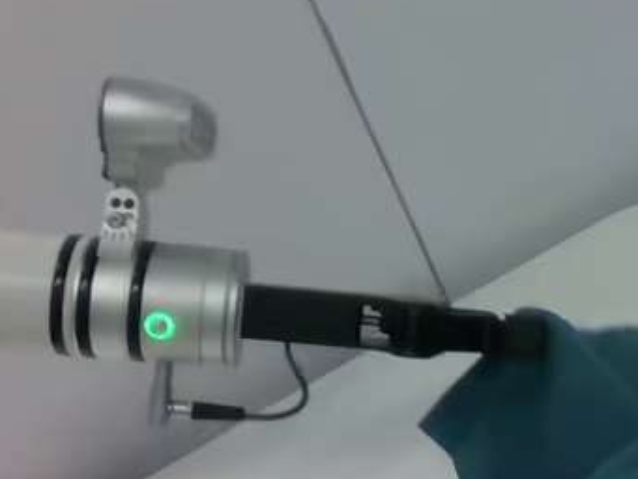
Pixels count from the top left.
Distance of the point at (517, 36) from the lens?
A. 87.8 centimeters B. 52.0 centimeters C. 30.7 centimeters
A.
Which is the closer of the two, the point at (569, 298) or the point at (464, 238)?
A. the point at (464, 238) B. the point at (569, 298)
B.
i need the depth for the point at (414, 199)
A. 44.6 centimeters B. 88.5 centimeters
B.
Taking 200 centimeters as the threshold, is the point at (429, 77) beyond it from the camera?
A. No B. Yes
A.
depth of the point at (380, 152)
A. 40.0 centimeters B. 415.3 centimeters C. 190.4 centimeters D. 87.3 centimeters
D.
